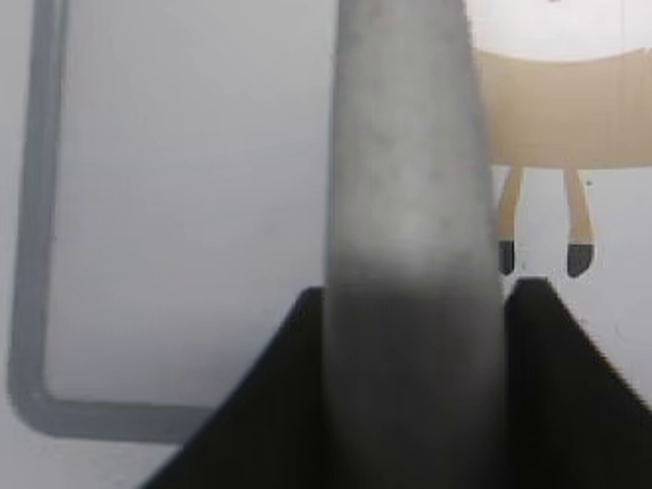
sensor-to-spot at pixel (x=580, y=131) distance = 196 mm
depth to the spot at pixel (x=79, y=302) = 222 mm
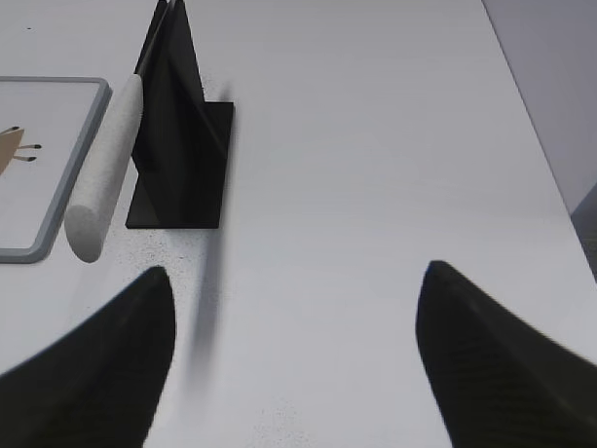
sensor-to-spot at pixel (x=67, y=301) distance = 377 mm
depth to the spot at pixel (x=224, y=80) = 521 mm
